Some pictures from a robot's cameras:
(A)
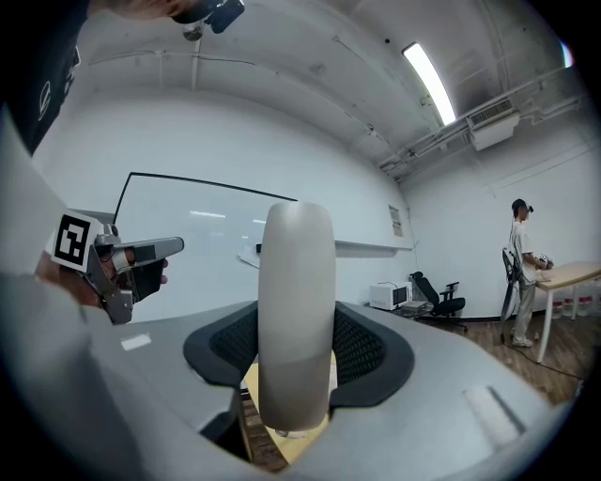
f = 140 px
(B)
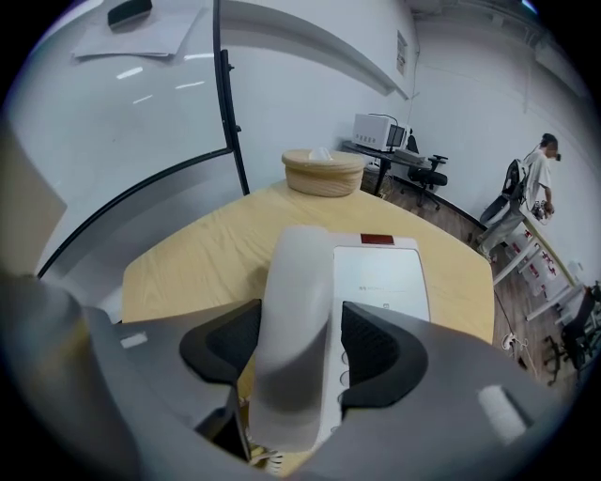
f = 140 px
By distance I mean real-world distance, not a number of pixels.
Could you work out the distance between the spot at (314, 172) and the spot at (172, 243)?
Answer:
0.4 m
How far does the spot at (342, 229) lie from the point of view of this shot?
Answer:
0.3 m
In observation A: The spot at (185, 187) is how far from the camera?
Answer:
0.7 m
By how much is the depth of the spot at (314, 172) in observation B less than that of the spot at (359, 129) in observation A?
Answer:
1.5 m
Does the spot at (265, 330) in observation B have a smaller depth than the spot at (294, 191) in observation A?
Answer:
yes
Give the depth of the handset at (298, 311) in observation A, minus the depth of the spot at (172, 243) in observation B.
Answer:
-0.2 m
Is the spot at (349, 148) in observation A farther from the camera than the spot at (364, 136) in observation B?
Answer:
yes
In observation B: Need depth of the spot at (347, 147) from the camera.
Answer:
0.9 m
